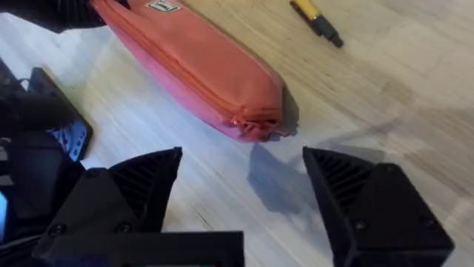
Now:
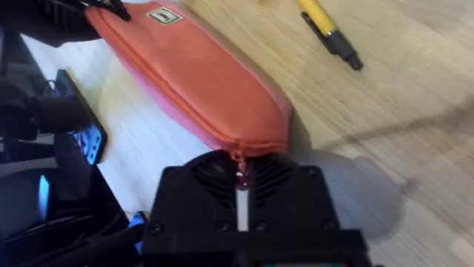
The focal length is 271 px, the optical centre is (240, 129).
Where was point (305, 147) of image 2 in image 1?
[297, 116]
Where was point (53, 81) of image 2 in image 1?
[27, 79]
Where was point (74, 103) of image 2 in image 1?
[55, 99]
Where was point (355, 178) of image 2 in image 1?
[341, 137]
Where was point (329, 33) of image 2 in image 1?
[315, 17]
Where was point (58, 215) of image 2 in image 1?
[16, 235]
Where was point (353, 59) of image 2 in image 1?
[335, 39]
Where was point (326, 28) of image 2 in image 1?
[312, 13]
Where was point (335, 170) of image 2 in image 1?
[323, 133]
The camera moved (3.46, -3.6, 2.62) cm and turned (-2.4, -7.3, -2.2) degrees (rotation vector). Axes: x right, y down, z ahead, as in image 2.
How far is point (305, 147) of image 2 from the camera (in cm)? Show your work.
Same point in image 1: (297, 116)
Lens distortion: small
Corrected for the turn = (297, 116) rotated by (2.4, 7.3, 2.2) degrees = (335, 107)
Shift in y = 107 − 147 = -40 px
Pixels from centre = 107 − 129 = -22 px
Depth = (focal length × move down − pixels from centre × move ahead) ÷ shift = (271 × (-3.6) − (-22) × 2.62) ÷ (-40) = (-975.6 − (-57.64)) ÷ (-40) = -917.96 ÷ (-40) = 22.9 cm
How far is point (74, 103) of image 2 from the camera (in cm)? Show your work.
Same point in image 1: (55, 99)
Lens distortion: small
Corrected for the turn = (55, 99) rotated by (2.4, 7.3, 2.2) degrees = (102, 84)
Shift in x = 102 − 74 = 28 px
Pixels from centre = 102 − 240 = -138 px
Depth = (focal length × move right − pixels from centre × move ahead) ÷ shift = (271 × 3.46 − (-138) × 2.62) ÷ 28 = (937.66 − (-361.56)) ÷ 28 = 1299.22 ÷ 28 = 46.4 cm
